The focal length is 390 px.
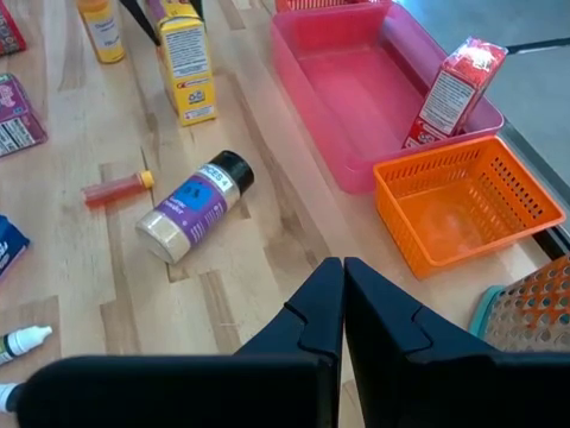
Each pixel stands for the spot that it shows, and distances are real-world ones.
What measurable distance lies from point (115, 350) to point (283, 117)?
0.304 metres

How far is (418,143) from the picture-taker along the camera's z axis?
1.349ft

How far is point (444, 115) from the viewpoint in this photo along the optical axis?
0.367 meters

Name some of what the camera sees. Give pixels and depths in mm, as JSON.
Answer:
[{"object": "orange basket", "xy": [466, 203], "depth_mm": 408}]

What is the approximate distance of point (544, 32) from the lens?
2290 millimetres

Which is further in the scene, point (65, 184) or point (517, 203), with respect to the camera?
point (65, 184)

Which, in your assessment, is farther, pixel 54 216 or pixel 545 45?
pixel 545 45

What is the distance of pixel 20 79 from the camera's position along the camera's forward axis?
1.578ft

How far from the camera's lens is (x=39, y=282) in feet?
1.115

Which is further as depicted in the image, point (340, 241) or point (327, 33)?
point (327, 33)

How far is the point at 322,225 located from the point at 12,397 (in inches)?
10.82

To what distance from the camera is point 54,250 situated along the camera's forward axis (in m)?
0.357

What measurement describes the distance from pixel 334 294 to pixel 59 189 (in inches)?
15.43

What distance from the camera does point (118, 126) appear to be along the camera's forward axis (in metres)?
0.446

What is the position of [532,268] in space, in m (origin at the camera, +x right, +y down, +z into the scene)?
(0.247, 0.054, 0.365)

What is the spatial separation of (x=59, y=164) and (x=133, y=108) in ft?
0.343

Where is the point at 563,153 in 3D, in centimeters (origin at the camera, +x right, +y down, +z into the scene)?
(130.4, -28.1, 169.9)

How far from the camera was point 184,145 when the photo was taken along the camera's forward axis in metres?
0.435
